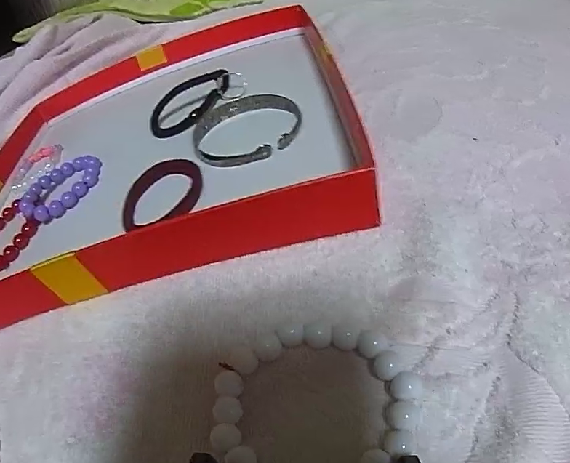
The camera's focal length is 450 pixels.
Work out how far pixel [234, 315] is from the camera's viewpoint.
Approximately 16.4 centimeters

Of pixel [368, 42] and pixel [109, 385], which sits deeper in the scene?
Pixel [368, 42]

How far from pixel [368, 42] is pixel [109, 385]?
Approximately 31.5 centimeters

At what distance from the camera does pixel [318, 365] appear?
Approximately 14.1 centimeters

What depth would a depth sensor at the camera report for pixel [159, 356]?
Approximately 16.0 centimeters

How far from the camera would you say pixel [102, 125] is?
Approximately 33.1 centimeters

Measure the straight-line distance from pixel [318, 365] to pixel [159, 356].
Approximately 6.2 centimeters

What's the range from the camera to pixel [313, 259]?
Approximately 17.6 centimeters

